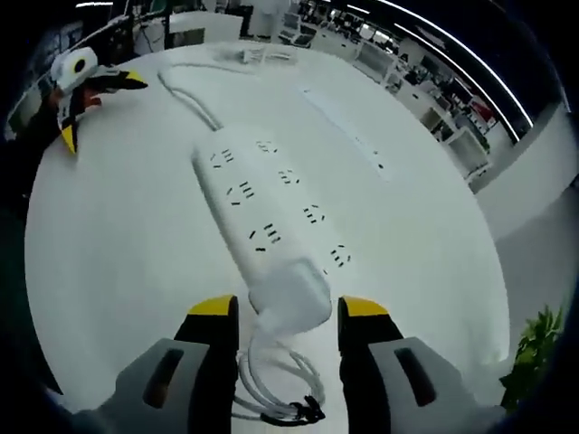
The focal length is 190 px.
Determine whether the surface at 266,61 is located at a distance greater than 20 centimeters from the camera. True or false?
True
